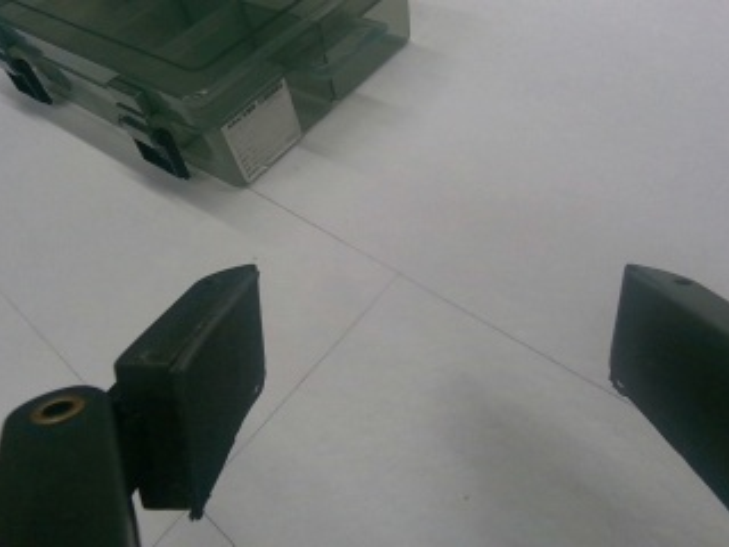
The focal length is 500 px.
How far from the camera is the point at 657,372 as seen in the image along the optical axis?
84mm

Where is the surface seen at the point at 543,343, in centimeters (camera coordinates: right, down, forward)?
(5.5, 2.1, 14.9)

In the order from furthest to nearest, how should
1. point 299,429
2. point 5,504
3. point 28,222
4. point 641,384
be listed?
point 28,222 > point 299,429 > point 641,384 > point 5,504

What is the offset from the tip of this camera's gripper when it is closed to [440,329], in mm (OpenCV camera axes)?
(10, 11, 46)

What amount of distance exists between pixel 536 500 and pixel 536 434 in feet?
0.056

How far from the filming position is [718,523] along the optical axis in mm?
115

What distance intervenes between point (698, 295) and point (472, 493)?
78mm

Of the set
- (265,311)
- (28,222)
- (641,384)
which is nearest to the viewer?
(641,384)

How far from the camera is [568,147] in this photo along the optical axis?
19.5cm

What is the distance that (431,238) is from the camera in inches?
7.05

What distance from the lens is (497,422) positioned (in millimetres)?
138

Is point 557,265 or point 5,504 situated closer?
point 5,504

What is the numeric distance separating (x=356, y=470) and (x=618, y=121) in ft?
0.559

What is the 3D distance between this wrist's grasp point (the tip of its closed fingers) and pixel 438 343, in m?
0.047

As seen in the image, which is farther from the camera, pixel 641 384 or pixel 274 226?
pixel 274 226

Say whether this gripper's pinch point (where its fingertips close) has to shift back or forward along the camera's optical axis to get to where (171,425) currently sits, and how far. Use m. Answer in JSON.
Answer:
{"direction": "back", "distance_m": 0.045}

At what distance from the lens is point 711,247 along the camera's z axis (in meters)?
0.158

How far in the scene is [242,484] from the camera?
0.462 feet

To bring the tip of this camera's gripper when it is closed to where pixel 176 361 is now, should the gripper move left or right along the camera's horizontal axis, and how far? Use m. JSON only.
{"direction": "left", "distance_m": 0.040}

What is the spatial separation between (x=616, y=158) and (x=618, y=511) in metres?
0.129

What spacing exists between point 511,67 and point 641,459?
181 millimetres

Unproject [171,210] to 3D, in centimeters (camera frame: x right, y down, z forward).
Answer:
(-8.0, -2.6, 21.1)

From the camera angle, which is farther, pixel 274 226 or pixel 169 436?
pixel 274 226

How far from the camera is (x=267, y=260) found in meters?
0.186

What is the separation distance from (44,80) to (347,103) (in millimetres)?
164

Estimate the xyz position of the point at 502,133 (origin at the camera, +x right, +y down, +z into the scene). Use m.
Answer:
(0.058, -0.059, 0.205)

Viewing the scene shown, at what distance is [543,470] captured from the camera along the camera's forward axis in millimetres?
129
